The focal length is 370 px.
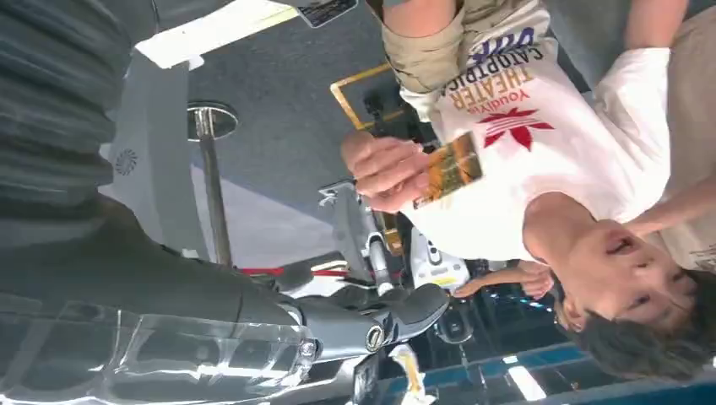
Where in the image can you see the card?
(451,169)

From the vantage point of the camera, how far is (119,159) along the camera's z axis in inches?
49.54

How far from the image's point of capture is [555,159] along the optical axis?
2.216 feet

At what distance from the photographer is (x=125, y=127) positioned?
1.283 metres
